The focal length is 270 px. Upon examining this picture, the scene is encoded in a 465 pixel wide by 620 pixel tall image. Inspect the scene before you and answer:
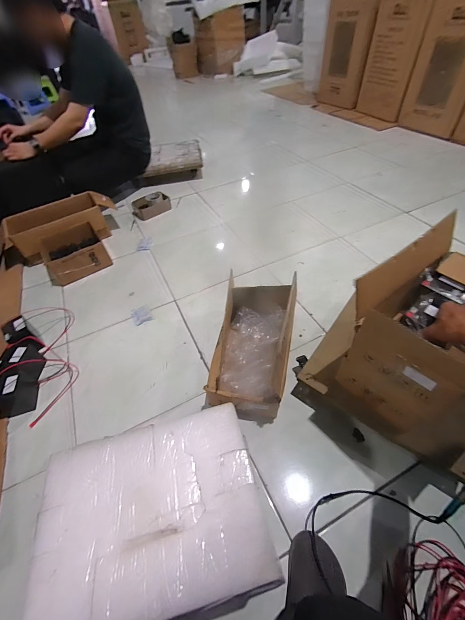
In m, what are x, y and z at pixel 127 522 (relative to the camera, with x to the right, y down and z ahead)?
(-0.137, 0.277, 0.356)

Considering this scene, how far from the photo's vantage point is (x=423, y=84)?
1778 millimetres

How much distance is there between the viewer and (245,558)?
0.32 metres

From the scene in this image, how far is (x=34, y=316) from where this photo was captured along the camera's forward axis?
3.089 feet

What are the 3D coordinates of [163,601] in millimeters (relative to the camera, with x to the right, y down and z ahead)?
(-77, 325, 304)

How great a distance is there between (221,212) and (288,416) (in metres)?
1.07

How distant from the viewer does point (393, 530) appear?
0.57m

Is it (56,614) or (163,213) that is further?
(163,213)

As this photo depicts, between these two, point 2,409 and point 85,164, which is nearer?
point 2,409

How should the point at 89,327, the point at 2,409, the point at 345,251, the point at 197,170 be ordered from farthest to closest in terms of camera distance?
the point at 197,170
the point at 345,251
the point at 89,327
the point at 2,409

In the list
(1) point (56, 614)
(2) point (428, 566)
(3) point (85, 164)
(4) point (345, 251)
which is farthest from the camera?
(3) point (85, 164)

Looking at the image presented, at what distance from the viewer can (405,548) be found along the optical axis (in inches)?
21.69

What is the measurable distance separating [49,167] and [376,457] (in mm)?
1770

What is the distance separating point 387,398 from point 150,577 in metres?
0.53

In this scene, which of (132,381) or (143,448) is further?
(132,381)

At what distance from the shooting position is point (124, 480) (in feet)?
1.27

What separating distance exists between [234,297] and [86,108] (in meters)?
1.20

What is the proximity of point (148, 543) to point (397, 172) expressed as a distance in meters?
2.01

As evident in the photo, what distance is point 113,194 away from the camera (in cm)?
157.4

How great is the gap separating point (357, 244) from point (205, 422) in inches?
41.31

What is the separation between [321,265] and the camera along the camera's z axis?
3.670 feet

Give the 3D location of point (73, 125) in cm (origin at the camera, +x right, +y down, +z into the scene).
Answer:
(-73.9, -85.7, 126.9)

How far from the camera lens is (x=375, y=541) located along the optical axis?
1.843 ft
